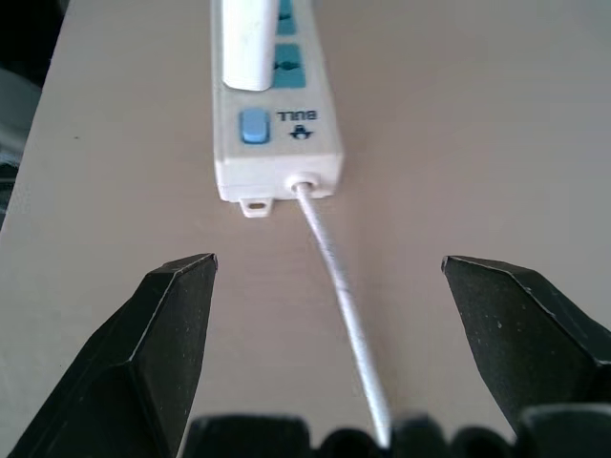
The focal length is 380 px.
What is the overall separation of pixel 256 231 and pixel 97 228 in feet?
0.26

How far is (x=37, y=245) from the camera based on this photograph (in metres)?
0.18

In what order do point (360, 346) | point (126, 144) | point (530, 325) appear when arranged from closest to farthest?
point (530, 325) < point (360, 346) < point (126, 144)

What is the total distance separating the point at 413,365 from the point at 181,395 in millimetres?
114

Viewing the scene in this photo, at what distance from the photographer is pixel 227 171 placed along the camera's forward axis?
6.63 inches

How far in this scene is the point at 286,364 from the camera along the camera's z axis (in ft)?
0.54

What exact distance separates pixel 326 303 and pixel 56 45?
0.776ft

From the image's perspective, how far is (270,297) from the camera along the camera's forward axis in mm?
179

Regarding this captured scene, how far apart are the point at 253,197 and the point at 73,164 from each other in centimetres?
10.2

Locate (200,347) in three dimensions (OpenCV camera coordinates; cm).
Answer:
(-2.4, 2.8, 8.9)

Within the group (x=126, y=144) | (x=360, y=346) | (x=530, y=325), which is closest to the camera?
(x=530, y=325)

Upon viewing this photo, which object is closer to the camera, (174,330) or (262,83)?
(174,330)

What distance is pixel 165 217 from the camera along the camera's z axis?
193 mm

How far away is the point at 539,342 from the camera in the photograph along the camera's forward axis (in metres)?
0.07

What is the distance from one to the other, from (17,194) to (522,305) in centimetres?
22.3

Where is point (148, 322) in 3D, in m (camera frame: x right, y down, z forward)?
(-0.026, 0.016, 0.064)

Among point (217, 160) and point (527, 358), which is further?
point (217, 160)

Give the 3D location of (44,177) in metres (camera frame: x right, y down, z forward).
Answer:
(-0.134, -0.027, 0.195)

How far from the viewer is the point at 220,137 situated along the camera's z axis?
0.17 metres

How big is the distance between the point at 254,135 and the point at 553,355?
0.14 meters

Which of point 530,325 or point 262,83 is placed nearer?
point 530,325

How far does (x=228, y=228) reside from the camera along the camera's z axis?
194 mm

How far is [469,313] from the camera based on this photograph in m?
0.09
